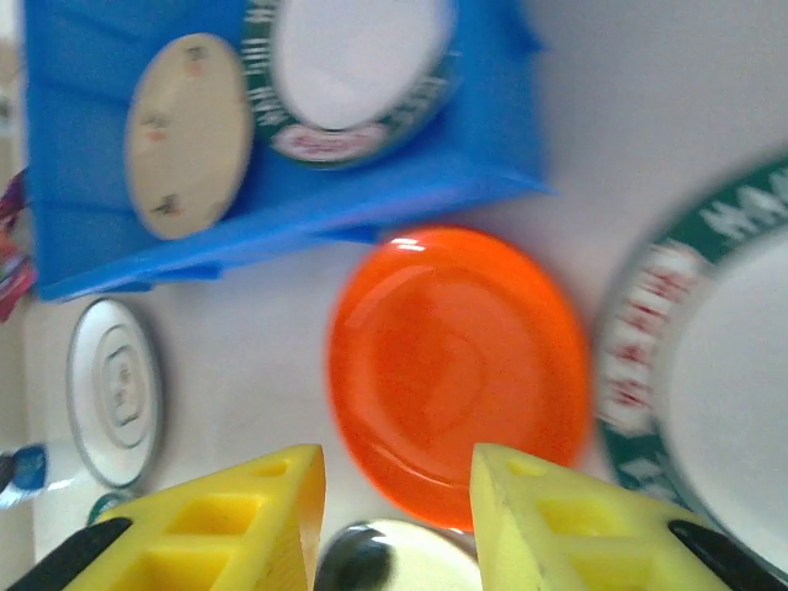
**Question:** What's the fingertip-to-target distance if the target is the blue plastic bin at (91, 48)?
**Answer:** about 445 millimeters

**Question:** What's the fingertip-to-target distance if the target is the small cream plate at (190, 129)?
**Answer:** about 363 millimeters

**Question:** What's the fingertip-to-target distance if the target is the orange plate at (458, 344)?
**Answer:** about 158 millimeters

